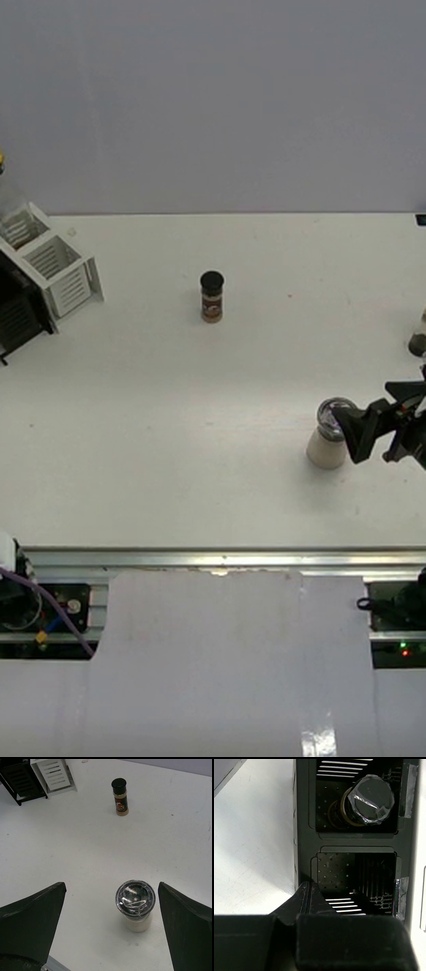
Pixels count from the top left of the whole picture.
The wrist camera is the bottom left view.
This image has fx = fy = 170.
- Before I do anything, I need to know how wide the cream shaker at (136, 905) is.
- Around 0.057 meters
